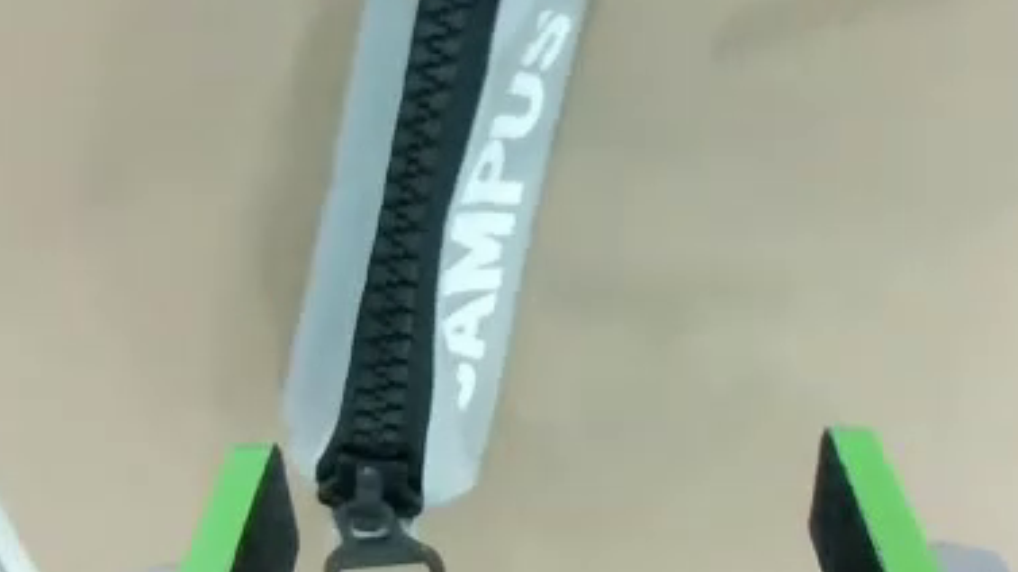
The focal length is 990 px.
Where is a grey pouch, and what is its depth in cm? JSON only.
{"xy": [441, 163], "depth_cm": 27.1}
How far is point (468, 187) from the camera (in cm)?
31.7
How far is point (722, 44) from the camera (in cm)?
36.7
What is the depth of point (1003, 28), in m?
0.37
